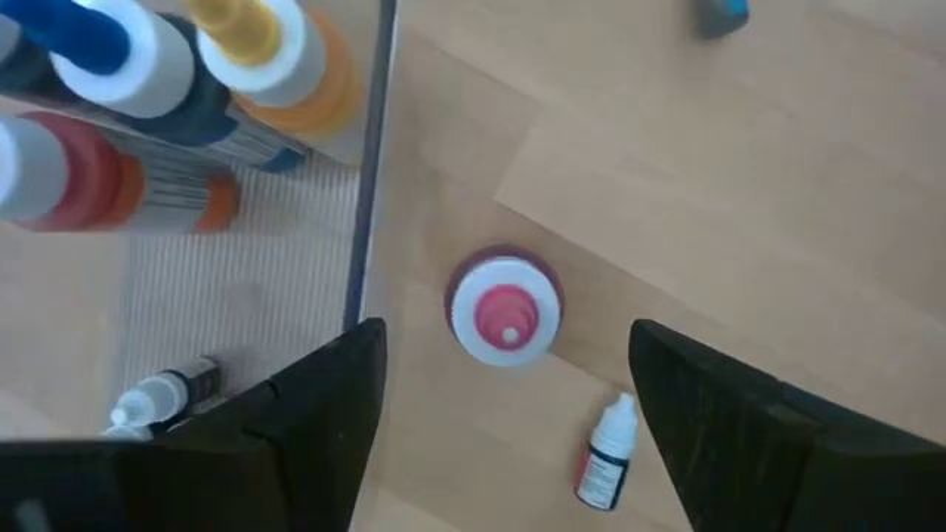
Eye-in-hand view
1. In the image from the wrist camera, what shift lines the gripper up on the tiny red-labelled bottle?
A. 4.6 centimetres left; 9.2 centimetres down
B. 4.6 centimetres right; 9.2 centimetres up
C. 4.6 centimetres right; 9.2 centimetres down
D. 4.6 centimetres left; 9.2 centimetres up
C.
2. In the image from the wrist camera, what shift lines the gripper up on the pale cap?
0.3 centimetres left; 0.5 centimetres up.
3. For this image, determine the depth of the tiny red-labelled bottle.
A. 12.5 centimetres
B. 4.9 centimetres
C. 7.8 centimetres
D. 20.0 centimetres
D.
